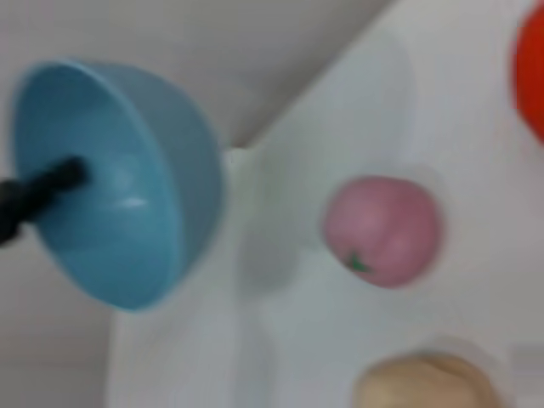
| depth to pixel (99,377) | 127.8 cm |
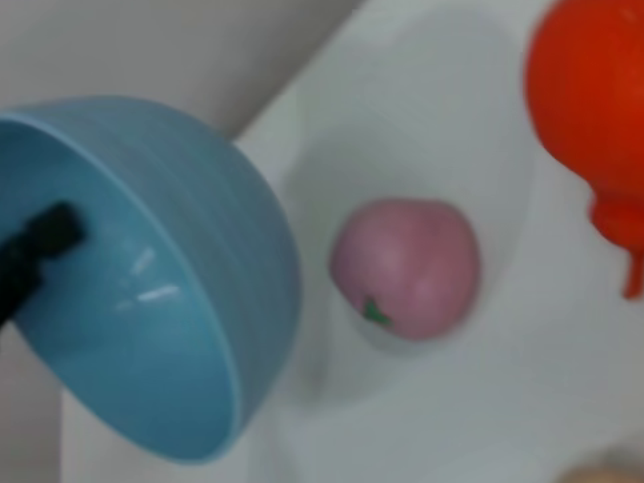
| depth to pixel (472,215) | 33.7 cm |
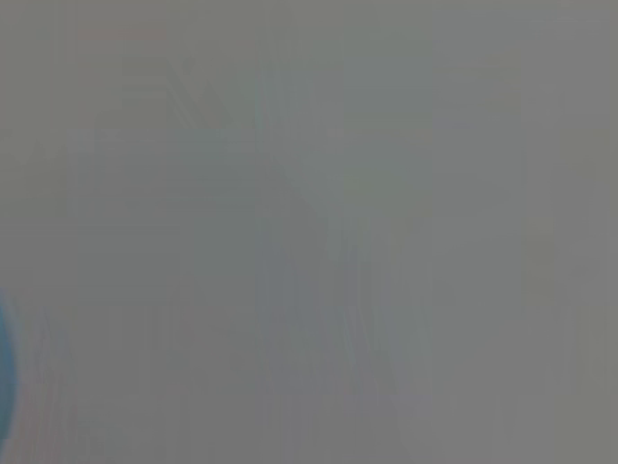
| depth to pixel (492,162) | 44.0 cm |
